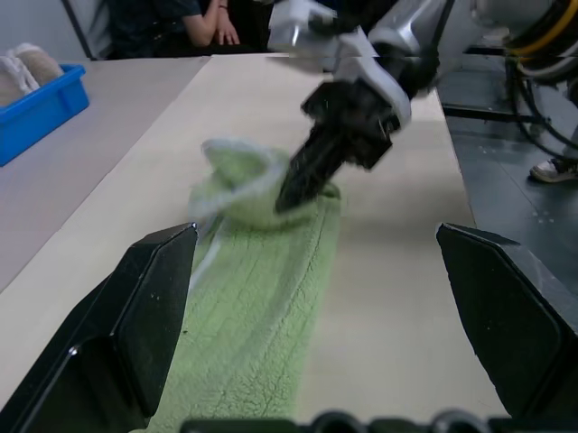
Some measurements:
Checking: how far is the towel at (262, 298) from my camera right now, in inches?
10.4 inches

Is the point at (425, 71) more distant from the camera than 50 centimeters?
No

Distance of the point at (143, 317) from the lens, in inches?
2.6 inches

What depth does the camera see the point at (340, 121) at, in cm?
25.5 centimeters

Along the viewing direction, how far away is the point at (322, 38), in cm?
23.5 centimeters

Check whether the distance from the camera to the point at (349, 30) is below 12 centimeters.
No

